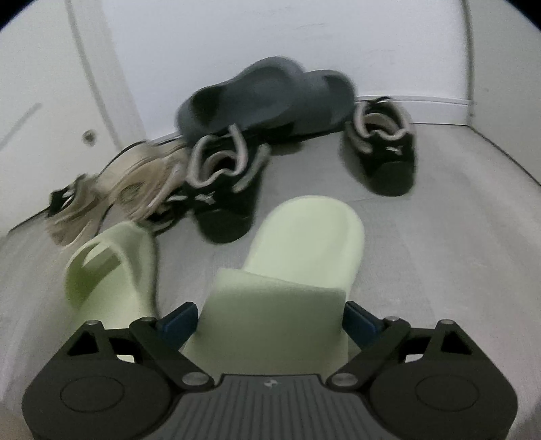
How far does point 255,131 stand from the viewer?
0.339 metres

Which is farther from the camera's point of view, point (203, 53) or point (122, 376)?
point (203, 53)

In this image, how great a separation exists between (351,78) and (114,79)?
1.534ft

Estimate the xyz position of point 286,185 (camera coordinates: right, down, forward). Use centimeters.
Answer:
(2.0, -7.7, 33.1)

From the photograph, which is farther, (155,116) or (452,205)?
(155,116)

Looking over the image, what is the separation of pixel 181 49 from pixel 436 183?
475 millimetres

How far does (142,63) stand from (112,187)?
0.315 metres

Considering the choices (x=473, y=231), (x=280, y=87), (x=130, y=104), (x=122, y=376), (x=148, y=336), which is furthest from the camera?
(x=130, y=104)

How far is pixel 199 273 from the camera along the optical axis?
24.8cm

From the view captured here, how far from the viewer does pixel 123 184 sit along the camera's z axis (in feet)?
0.757

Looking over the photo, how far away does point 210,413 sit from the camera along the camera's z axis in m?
0.043

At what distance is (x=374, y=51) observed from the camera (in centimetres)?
34.3

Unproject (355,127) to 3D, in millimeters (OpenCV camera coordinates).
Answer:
(104, -145, 279)

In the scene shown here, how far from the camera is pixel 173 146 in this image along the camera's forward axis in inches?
13.05

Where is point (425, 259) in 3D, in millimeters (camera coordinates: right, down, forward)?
(142, 15, 203)

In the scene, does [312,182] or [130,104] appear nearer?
[312,182]

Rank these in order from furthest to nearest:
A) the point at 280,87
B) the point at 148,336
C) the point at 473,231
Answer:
the point at 280,87, the point at 473,231, the point at 148,336

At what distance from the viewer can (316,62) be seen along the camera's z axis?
1.206 ft

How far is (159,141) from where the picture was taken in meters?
0.459

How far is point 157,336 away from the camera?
7.5cm

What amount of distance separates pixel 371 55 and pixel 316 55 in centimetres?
10.6

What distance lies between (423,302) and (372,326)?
116 millimetres

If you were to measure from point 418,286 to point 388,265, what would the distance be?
34 mm
